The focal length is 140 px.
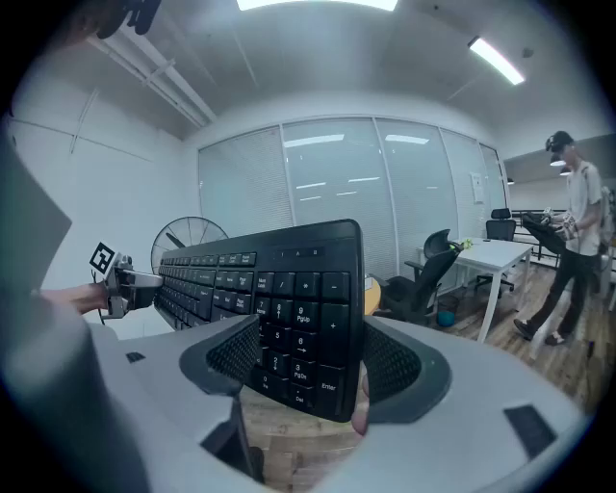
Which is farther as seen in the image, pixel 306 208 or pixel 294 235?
pixel 306 208

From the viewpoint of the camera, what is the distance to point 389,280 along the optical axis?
4.862 ft

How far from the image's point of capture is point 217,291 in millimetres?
127

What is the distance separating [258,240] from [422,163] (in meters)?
2.111

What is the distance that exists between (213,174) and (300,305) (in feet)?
6.319

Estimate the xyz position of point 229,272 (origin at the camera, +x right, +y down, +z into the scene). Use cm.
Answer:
(-7.5, 2.5, 12.7)

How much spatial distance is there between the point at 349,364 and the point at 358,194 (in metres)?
1.558

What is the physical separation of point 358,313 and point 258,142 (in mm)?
1851

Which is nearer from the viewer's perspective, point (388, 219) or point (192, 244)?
point (192, 244)

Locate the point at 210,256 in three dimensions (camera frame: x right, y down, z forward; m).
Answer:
(-0.107, 0.011, 0.141)

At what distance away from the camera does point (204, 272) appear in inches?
5.48

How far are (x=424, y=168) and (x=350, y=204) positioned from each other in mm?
1090

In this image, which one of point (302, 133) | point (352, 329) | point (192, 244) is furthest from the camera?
point (302, 133)

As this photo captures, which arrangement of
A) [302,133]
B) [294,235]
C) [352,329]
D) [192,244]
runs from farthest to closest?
1. [302,133]
2. [192,244]
3. [294,235]
4. [352,329]

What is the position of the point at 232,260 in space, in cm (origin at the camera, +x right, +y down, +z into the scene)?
(-7.3, 1.3, 12.9)

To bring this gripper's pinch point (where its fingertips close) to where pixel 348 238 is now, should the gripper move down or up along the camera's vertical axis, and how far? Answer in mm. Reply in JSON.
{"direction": "up", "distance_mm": 59}

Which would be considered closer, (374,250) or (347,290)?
(347,290)

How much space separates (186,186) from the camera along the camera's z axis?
1.372 metres

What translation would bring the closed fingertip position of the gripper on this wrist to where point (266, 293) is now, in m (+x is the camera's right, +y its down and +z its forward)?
(-0.027, -0.015, 0.004)

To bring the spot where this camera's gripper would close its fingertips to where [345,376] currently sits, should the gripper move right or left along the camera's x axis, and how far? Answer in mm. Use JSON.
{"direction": "right", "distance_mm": 32}

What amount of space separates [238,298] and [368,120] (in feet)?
6.756

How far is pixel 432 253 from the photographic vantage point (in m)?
0.763

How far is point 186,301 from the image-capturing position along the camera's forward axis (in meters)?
0.142

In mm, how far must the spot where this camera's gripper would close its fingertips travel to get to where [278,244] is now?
58

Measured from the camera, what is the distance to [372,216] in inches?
56.86

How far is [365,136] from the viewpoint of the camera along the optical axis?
4.377ft

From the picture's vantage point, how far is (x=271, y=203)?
145.2cm
